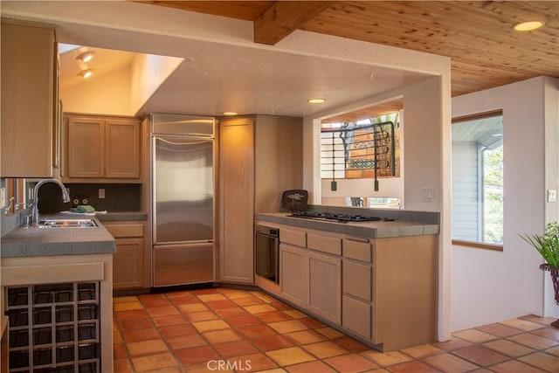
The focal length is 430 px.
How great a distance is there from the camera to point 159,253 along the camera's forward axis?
16.0 feet

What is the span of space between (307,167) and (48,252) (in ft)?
10.9

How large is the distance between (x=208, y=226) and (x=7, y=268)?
117 inches

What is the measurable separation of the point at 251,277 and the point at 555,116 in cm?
347

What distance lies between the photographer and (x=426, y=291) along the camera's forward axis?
329cm

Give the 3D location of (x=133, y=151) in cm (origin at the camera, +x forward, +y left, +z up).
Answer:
(517, 174, 42)

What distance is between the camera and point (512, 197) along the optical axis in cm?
412

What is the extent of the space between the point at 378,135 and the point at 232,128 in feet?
6.72

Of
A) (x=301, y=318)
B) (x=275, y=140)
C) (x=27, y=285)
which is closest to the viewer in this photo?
(x=27, y=285)

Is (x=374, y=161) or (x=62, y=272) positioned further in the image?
(x=374, y=161)

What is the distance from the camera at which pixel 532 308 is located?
3.97 metres

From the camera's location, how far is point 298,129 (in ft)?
17.4

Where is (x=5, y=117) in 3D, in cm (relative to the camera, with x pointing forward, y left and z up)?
(224, 141, 36)

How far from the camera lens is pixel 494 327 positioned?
365 centimetres

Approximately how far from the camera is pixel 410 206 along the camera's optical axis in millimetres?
3564

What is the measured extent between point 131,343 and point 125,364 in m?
0.41

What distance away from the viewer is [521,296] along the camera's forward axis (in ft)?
13.3

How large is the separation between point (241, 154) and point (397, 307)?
2684 mm

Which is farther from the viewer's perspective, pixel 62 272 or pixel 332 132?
pixel 332 132

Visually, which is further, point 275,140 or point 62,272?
point 275,140

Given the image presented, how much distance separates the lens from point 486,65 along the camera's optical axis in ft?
11.8

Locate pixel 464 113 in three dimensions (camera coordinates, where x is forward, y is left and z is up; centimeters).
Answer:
(468, -199, 78)

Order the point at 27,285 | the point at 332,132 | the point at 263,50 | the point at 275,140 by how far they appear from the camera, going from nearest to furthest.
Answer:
the point at 27,285
the point at 263,50
the point at 275,140
the point at 332,132
